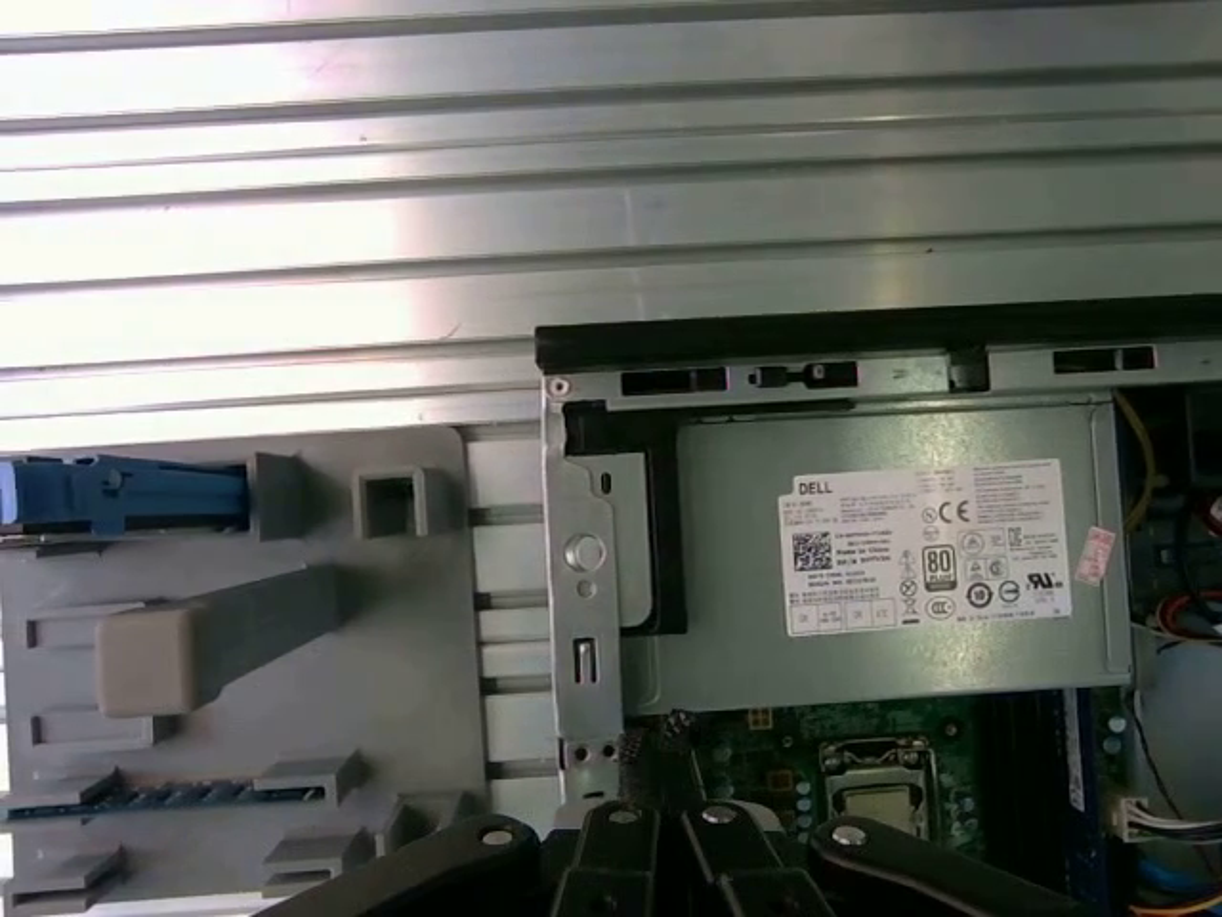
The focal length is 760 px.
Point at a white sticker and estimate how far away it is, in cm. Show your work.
Pixel: (884, 549)
Endpoints: (781, 557), (1063, 535)
Apparent size = √((1063 - 781)² + (557 - 535)²) = 283 px
Physical size ≈ 7.7 cm
Distance from the camera = focal length · physical size / apparent size = 760 · 7.7 / 283 = 20.7 cm
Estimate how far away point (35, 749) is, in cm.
33.3
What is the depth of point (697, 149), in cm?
36.3
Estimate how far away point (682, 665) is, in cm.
19.8
